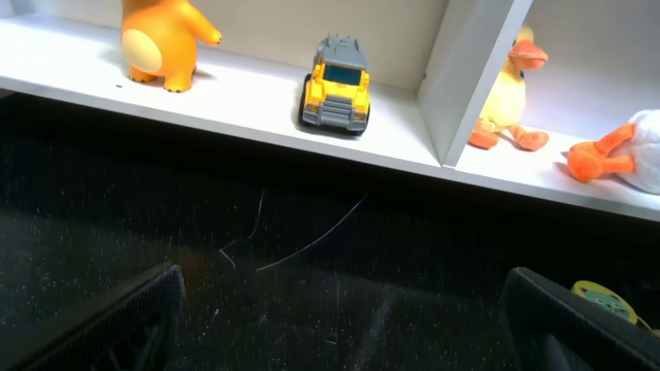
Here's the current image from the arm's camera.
To swap the plush duck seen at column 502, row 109 and the orange toy seen at column 163, row 24, which way should someone at the camera slide the orange toy seen at column 163, row 24, right or left?
(A) right
(B) left
Answer: A
If a grasp were aimed at the exact centre of this view, on which side of the plush duck would the gripper close, left or right?
(A) right
(B) left
Answer: B
Is pulling the probable toy seen at column 335, row 99 to the left in the photo a way to move it away from the orange toy seen at column 163, row 24?
(A) yes
(B) no
Answer: B
